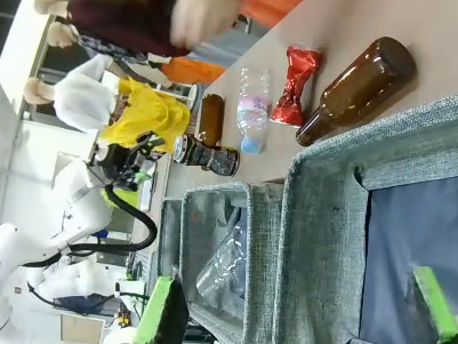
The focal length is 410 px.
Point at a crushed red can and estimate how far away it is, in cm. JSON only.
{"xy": [304, 58], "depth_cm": 58.8}
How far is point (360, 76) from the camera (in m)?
0.423
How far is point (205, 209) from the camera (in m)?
0.762
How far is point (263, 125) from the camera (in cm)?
74.4
